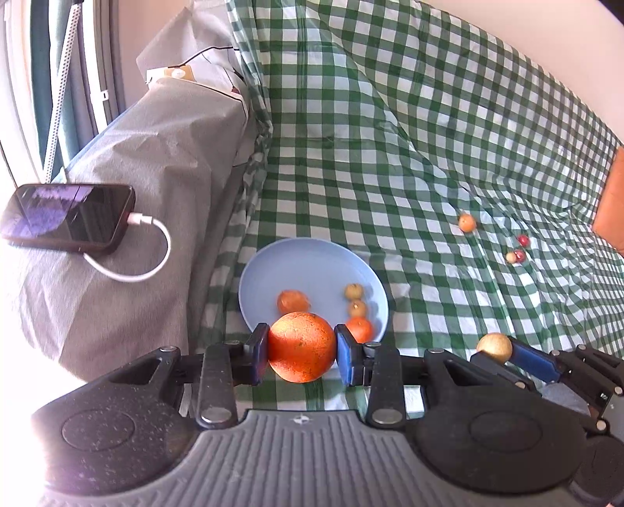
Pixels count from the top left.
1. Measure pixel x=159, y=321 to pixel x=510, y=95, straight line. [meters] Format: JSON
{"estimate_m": 0.922}
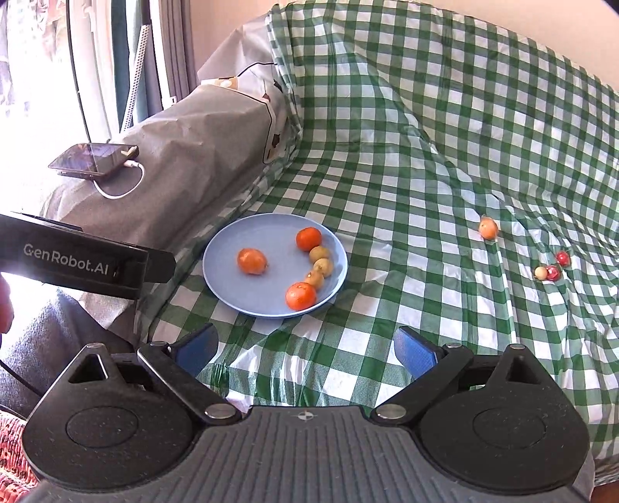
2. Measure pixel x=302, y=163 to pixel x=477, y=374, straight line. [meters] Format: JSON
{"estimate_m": 0.619}
